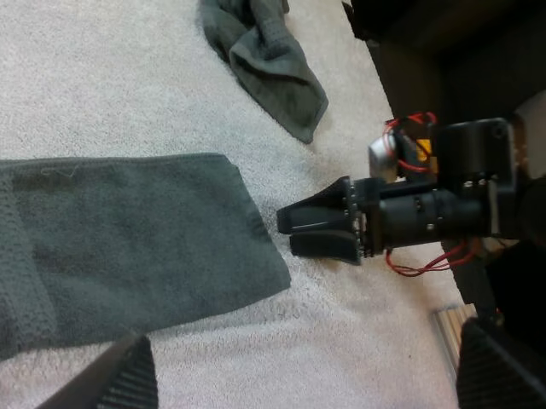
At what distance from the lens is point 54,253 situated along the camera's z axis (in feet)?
1.092

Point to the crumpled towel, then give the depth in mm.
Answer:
(265, 51), 531 mm

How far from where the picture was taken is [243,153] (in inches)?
18.99

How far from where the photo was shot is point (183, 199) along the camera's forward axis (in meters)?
0.417

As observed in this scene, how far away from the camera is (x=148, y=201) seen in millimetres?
395

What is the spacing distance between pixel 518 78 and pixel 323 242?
746 millimetres

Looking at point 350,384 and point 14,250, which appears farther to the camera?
point 350,384

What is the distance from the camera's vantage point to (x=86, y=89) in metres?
0.392

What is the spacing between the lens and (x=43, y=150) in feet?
1.153

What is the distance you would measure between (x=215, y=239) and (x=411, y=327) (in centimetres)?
26.2

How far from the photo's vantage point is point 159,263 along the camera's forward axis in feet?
1.255

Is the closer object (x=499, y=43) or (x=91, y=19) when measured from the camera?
(x=91, y=19)

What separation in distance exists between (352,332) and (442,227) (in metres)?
0.145

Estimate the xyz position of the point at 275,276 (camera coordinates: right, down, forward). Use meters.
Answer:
(-0.007, 0.054, 0.447)

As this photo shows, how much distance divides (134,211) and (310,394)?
0.681ft

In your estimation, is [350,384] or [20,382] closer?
[20,382]

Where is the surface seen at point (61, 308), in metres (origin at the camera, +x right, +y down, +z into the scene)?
(-0.137, 0.059, 0.324)

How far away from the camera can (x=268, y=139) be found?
0.513 metres
